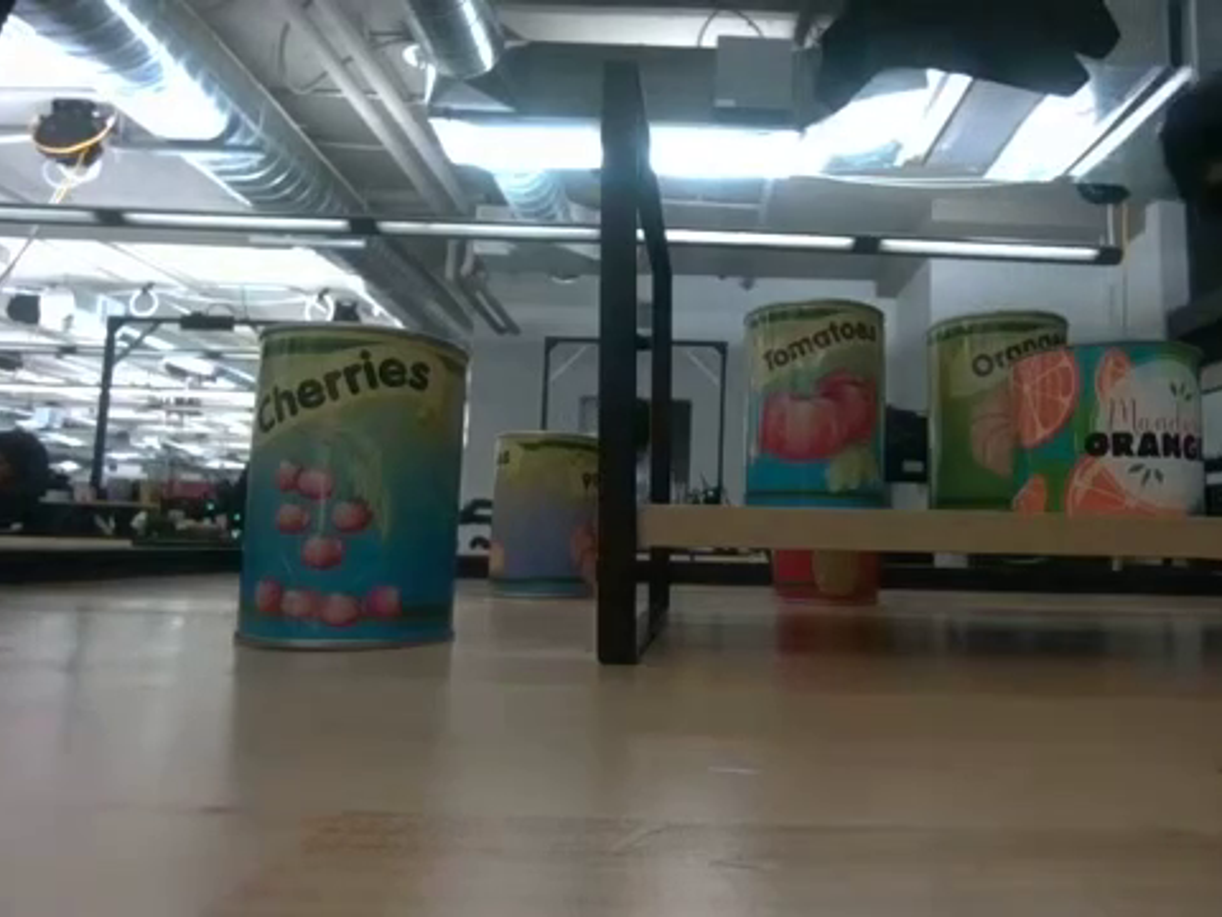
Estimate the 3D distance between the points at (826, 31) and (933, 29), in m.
0.06
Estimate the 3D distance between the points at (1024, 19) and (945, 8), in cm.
4.1
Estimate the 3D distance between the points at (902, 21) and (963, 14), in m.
0.02
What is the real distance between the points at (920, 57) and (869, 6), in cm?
2.8
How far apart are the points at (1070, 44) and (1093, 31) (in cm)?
0.8
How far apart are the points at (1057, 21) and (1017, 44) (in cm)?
3.1
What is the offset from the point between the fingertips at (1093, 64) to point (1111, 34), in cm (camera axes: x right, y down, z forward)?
0.0, -0.4, -1.3
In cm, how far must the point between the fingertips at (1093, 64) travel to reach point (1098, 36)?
1.5
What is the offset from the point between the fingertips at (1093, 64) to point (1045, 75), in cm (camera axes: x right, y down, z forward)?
-1.4, 0.0, 0.8
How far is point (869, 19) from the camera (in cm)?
32.3
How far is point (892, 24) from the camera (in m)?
0.31
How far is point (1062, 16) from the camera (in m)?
0.28
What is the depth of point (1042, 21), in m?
0.28
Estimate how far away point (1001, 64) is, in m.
0.30
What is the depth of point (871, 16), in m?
0.32
